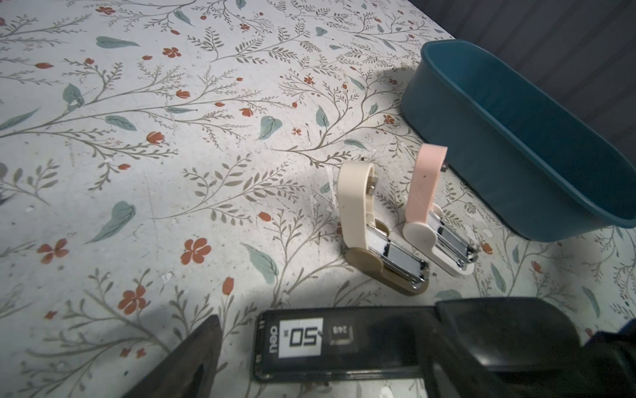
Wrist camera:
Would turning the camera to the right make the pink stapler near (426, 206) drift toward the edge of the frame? no
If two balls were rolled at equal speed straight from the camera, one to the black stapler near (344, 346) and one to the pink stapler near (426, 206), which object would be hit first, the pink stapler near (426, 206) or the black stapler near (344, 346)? the black stapler
